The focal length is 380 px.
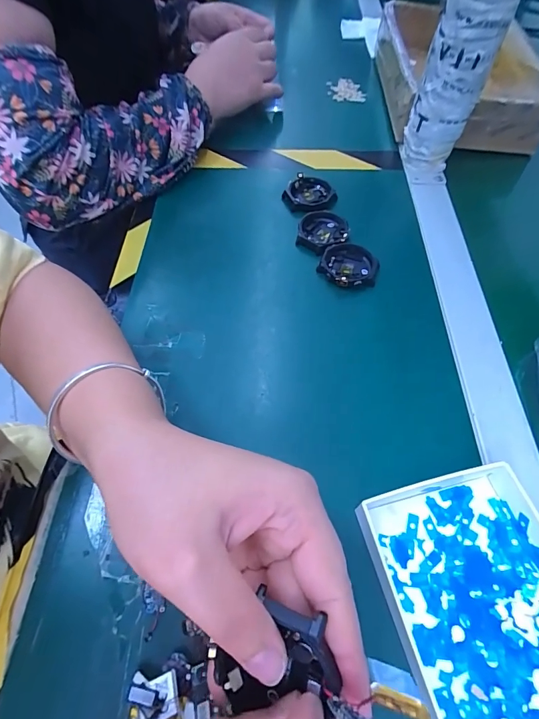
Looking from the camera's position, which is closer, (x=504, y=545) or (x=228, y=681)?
(x=228, y=681)

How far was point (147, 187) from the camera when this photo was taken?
16.22 inches

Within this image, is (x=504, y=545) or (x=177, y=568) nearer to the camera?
(x=177, y=568)

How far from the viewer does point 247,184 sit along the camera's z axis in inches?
17.87

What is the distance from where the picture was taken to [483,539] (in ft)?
0.775

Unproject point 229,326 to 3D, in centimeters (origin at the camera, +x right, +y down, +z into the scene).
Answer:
(-3.6, -3.0, 33.9)

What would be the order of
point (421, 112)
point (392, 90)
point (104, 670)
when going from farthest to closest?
point (392, 90), point (421, 112), point (104, 670)

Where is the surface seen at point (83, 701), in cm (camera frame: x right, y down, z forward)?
(-9.8, 18.1, 20.0)

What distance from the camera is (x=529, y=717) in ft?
0.626

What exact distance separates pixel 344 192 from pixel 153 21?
358 millimetres

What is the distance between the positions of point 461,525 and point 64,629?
246 millimetres

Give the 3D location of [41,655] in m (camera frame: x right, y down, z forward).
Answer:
(-0.128, 0.165, 0.211)

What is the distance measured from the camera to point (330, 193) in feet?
1.350

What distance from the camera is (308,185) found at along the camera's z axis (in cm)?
42.6

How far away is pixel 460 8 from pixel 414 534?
41.5cm

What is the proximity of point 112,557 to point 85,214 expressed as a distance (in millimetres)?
333

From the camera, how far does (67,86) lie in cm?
35.7

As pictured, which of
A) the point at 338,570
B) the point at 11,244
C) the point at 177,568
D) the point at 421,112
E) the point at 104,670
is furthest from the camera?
the point at 421,112

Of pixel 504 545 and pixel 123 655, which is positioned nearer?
pixel 123 655

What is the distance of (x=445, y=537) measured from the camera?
9.34 inches

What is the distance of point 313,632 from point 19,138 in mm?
426

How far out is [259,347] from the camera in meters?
0.319

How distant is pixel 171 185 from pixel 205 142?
0.077 m
